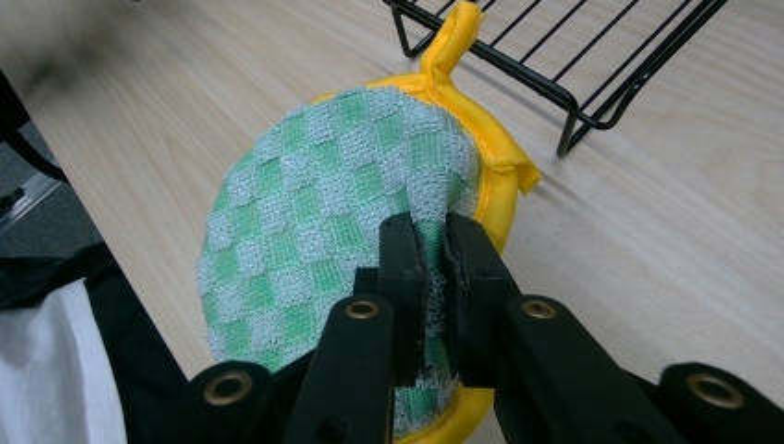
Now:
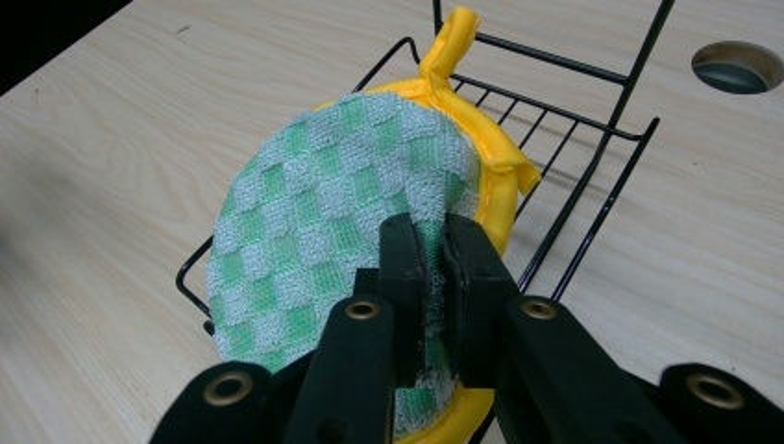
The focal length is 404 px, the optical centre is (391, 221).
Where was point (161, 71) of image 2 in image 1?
out of view
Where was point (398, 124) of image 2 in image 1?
moved
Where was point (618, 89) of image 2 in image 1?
out of view
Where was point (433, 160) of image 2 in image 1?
moved
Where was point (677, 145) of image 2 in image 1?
out of view
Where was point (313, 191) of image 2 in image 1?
moved
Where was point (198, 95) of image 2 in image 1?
out of view
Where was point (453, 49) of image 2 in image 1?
moved
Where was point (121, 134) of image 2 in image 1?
out of view
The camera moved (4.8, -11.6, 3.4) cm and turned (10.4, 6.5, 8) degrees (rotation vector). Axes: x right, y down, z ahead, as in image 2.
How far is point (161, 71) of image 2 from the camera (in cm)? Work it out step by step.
Same point in image 1: out of view, so can't triangulate
Depth ≈ 36.5 cm
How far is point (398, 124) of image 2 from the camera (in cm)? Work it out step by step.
Same point in image 1: it moved, so can't triangulate
Depth ≈ 10.2 cm
